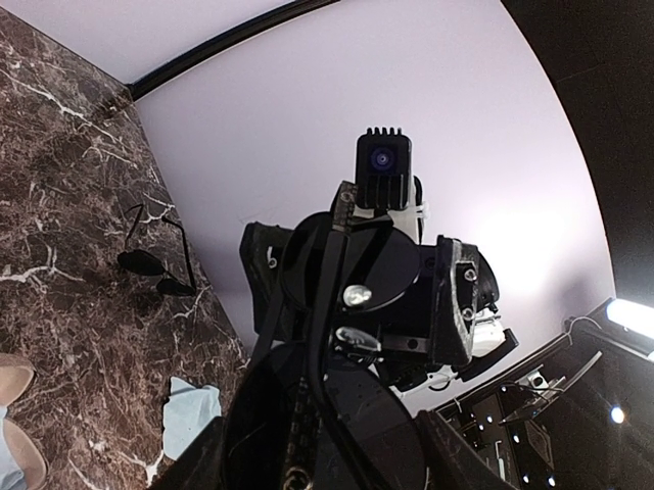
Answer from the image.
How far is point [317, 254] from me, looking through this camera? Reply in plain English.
Looking through the camera, point [317, 254] is about 0.132 m away.
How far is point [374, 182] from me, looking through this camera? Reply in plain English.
Looking through the camera, point [374, 182] is about 0.220 m away.
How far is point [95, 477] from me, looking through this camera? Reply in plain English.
Looking through the camera, point [95, 477] is about 0.201 m away.
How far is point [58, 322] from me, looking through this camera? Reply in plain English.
Looking through the camera, point [58, 322] is about 0.253 m away.
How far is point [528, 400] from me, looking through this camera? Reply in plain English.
Looking through the camera, point [528, 400] is about 0.721 m away.
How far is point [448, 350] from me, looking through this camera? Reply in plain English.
Looking through the camera, point [448, 350] is about 0.151 m away.
